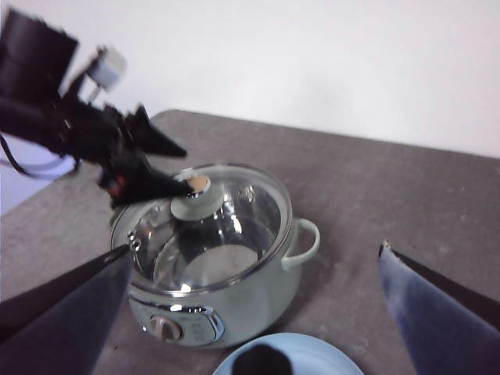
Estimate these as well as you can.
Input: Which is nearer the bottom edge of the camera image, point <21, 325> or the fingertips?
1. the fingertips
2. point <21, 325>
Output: 2
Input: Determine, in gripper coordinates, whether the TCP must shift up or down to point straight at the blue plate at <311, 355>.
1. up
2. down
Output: 2
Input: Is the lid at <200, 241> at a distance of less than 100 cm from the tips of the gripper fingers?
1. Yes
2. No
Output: 1
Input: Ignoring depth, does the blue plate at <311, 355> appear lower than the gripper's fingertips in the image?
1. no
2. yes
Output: 2
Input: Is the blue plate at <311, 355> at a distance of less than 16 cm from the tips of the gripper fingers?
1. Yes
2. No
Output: 2
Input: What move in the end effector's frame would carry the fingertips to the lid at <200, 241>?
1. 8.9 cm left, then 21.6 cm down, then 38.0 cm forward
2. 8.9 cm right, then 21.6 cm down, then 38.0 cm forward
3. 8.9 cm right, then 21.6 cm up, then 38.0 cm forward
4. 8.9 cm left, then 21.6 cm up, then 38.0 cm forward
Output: 1
